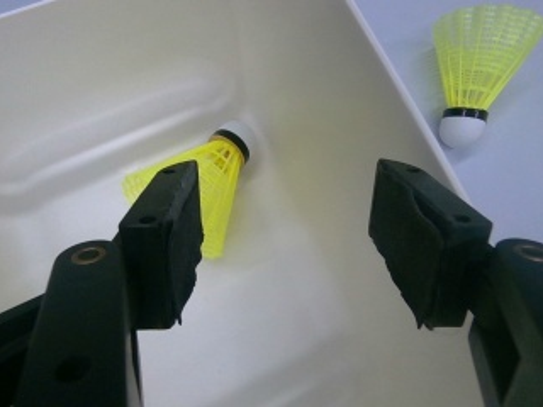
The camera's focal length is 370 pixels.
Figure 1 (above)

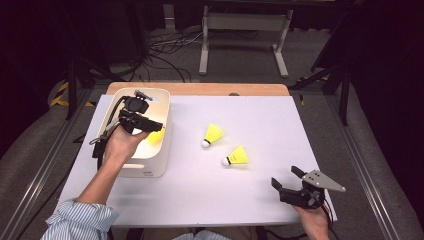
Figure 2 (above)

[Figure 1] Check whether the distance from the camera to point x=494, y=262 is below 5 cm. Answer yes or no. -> no
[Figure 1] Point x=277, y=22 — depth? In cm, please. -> 15.4 cm
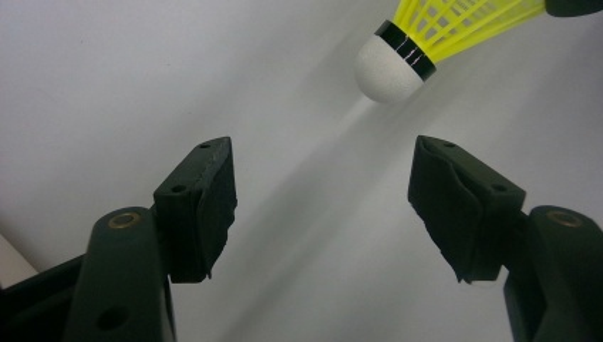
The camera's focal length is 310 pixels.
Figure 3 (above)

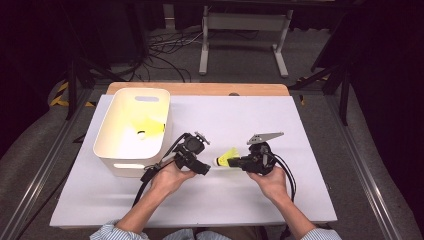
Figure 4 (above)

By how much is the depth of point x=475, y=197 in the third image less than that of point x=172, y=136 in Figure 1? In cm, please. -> 16.5 cm
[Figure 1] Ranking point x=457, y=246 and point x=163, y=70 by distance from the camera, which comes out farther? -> point x=163, y=70
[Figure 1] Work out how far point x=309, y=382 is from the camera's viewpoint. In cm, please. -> 21.4 cm
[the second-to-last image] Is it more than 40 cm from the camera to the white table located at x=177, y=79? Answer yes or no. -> no
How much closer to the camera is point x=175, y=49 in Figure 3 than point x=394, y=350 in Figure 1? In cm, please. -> 6.7 cm
